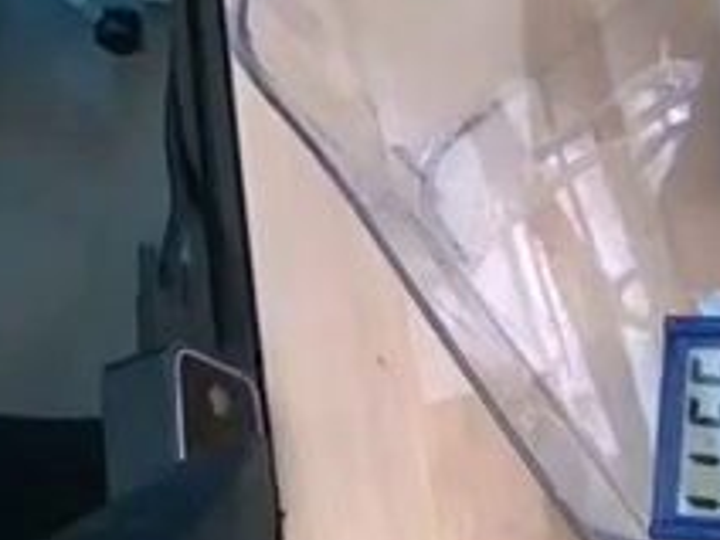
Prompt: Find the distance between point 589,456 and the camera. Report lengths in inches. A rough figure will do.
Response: I'd estimate 12 in.

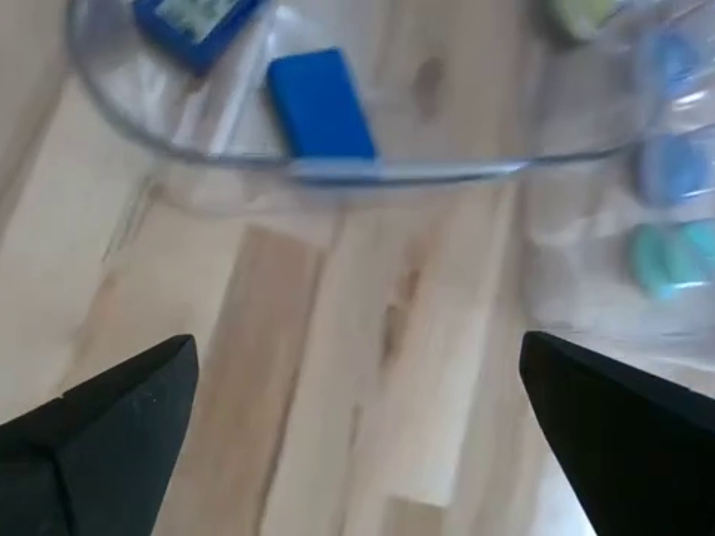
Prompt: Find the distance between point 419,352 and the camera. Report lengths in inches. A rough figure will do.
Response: I'd estimate 9 in.

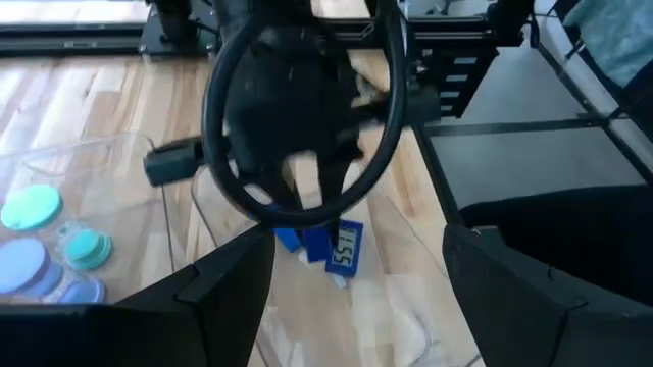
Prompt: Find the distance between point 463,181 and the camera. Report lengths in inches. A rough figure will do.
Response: I'd estimate 63 in.

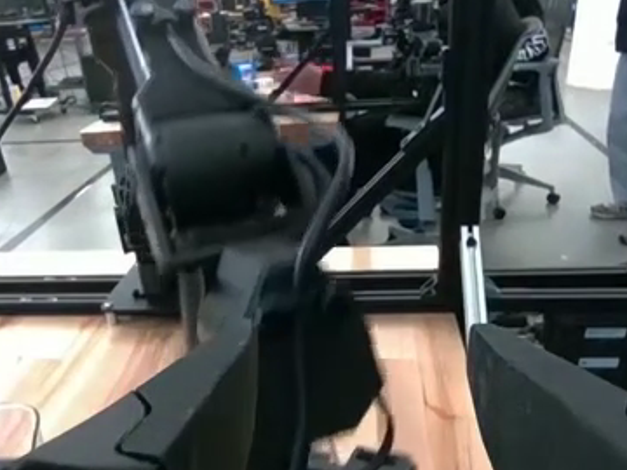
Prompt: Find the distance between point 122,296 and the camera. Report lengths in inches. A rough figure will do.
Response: I'd estimate 28 in.

